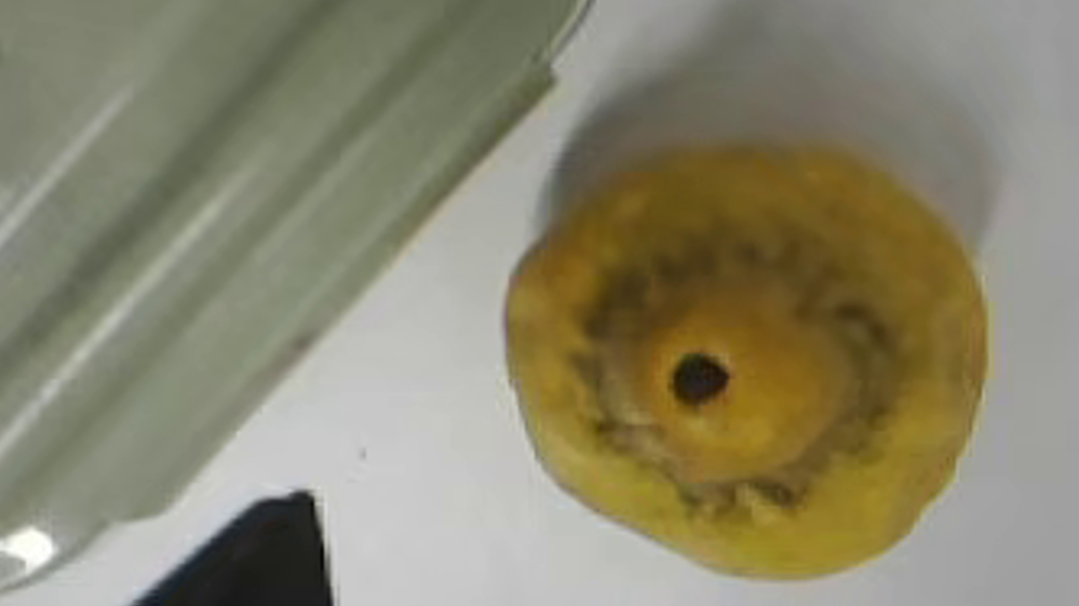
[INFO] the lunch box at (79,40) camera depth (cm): 20
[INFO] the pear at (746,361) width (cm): 7
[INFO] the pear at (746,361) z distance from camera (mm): 191
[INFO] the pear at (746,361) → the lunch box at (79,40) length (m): 0.09
